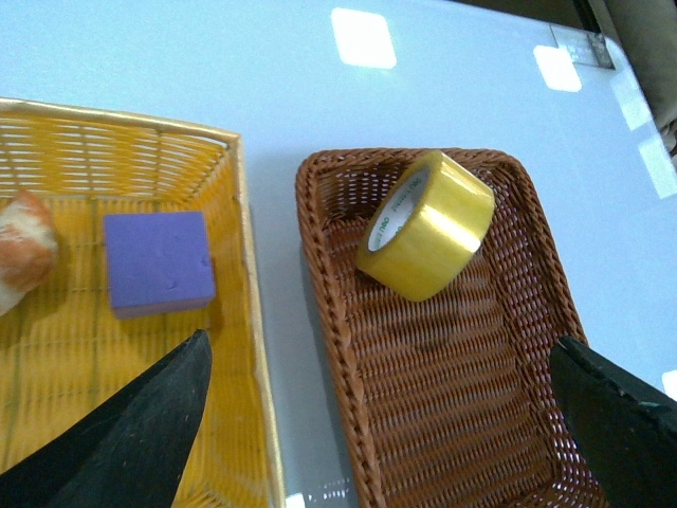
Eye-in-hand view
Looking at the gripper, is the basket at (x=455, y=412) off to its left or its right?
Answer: right
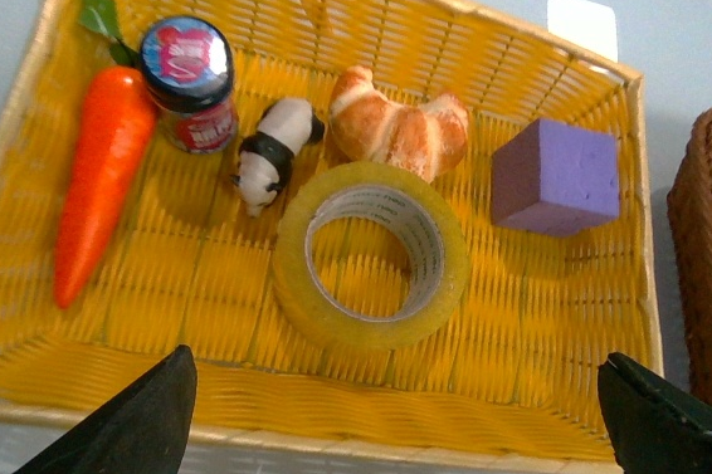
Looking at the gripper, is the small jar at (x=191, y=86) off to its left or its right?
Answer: left
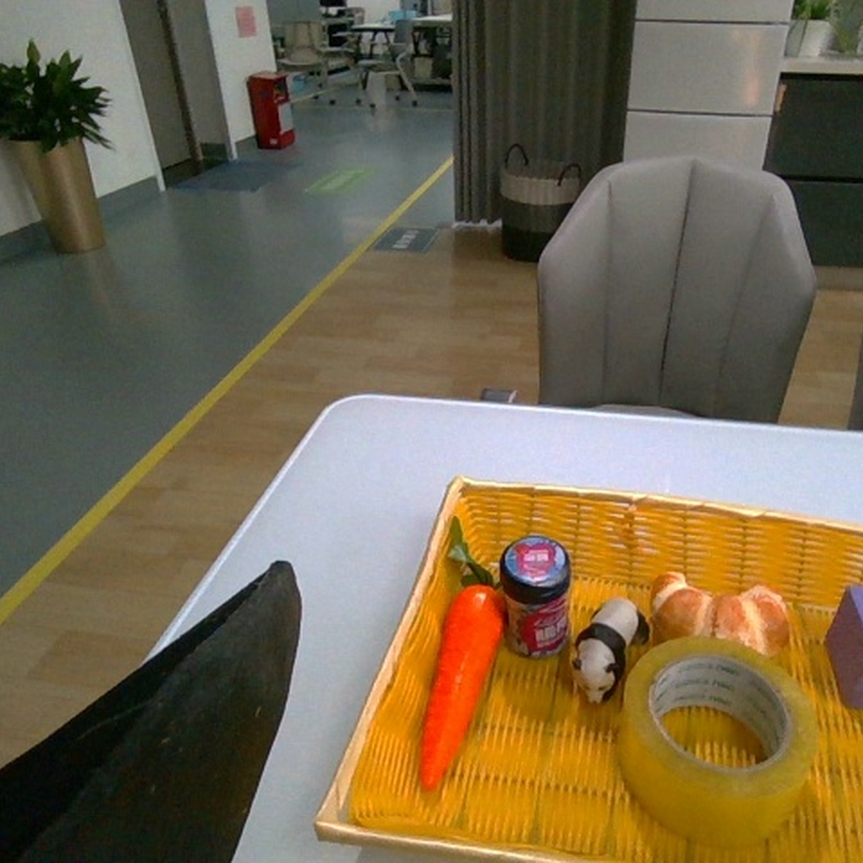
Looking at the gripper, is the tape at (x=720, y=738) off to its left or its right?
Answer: right
